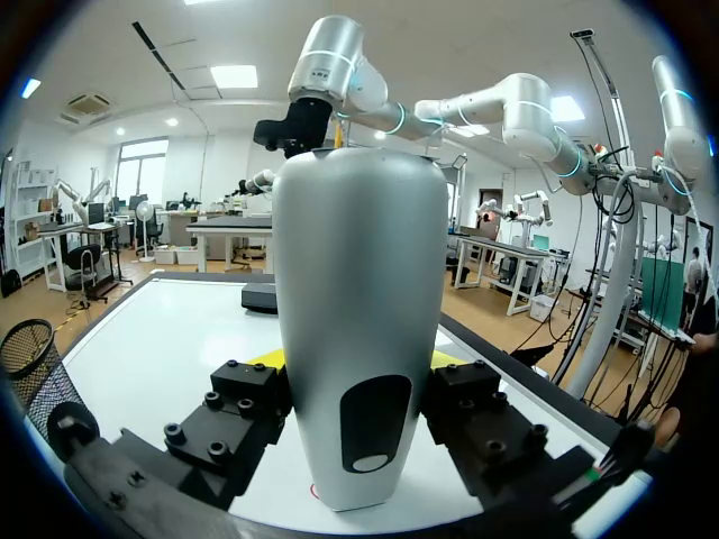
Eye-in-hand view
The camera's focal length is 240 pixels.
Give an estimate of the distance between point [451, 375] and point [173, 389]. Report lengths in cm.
24.9
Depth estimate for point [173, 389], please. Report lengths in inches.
6.2
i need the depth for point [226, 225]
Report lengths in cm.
141.9
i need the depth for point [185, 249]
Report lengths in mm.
2892
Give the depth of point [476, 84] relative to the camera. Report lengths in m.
1.955
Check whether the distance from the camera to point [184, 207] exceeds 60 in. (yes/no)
Yes
